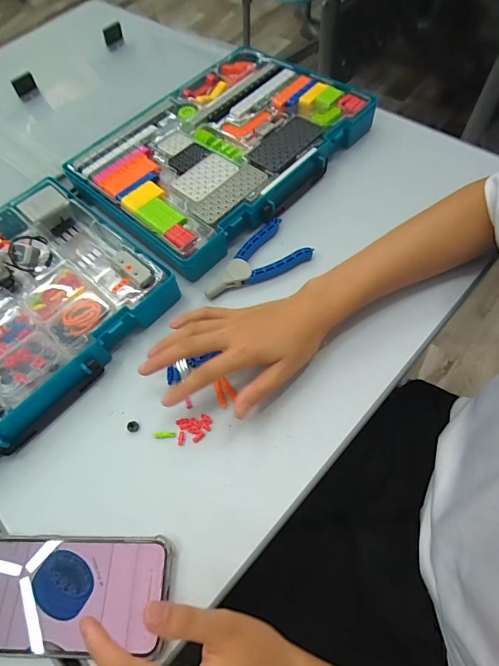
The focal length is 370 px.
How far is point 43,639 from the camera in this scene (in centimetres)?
27.8

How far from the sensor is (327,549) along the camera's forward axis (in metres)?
0.432

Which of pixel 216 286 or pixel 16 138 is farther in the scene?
pixel 16 138

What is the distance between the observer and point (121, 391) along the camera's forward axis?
38.1 centimetres

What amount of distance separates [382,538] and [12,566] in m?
0.387

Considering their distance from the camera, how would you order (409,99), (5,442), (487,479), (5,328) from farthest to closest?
(409,99)
(5,328)
(5,442)
(487,479)

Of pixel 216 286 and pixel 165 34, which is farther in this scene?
pixel 165 34

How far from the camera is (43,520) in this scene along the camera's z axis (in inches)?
12.91

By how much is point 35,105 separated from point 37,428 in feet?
1.935

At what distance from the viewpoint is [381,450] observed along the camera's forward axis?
487 mm

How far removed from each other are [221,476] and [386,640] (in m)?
0.265

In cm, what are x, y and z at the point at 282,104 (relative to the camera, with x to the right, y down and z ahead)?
(4.6, -31.5, 51.5)

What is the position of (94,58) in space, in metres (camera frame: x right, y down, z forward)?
(-0.279, -0.493, 0.670)

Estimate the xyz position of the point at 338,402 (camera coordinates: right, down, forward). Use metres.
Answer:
(0.086, 0.067, 0.353)

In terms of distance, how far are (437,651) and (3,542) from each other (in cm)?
44.1

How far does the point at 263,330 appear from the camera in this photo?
1.095ft

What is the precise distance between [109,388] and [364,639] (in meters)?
0.375

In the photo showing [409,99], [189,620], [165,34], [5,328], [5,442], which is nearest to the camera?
[189,620]

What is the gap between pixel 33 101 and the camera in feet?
2.105

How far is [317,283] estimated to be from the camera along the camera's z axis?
361mm

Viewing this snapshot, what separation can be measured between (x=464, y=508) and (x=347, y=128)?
46.2 cm

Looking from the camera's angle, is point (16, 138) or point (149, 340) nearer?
point (149, 340)

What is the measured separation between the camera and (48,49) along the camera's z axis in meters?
0.622
